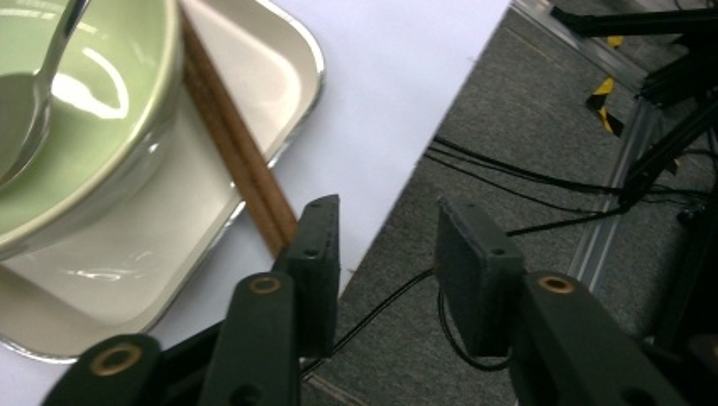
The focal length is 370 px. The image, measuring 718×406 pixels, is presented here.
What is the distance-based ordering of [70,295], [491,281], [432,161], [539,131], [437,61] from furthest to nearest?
[539,131] → [432,161] → [437,61] → [70,295] → [491,281]

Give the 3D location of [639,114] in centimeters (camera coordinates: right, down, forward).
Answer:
(78.8, -24.8, 102.1)

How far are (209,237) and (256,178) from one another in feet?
0.093

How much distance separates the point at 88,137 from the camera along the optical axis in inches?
5.39

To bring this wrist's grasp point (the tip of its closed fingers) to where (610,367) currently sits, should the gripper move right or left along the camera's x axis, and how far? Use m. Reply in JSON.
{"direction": "right", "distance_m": 0.026}

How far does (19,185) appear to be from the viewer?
124mm

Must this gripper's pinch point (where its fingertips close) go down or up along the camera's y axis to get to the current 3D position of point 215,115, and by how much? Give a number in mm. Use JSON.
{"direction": "up", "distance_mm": 41}

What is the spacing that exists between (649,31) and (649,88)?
18.2cm

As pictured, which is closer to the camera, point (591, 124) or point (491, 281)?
point (491, 281)

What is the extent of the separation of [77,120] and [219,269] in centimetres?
7.7

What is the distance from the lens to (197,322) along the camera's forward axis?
0.453 feet

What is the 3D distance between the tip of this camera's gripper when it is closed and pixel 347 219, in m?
0.048

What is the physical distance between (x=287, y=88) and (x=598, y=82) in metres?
1.140

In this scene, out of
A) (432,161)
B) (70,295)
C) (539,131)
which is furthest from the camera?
(539,131)

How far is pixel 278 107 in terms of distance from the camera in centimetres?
16.1

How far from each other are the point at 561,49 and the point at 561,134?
25.2 cm

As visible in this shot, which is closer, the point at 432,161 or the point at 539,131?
the point at 432,161

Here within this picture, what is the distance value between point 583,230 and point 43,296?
1.043m

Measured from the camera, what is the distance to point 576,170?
948mm

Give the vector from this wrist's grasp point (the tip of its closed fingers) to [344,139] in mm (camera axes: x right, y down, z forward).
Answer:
(-15, -35, 54)

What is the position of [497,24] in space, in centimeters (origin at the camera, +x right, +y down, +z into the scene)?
(7.5, -9.7, 19.8)

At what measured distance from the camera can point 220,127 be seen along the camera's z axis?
5.76 inches

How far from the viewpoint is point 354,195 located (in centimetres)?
16.2

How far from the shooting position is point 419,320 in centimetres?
80.2

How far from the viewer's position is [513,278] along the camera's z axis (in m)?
0.073

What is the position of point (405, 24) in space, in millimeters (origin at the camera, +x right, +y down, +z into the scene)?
(24, -90, 185)

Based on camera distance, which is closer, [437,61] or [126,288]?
[126,288]
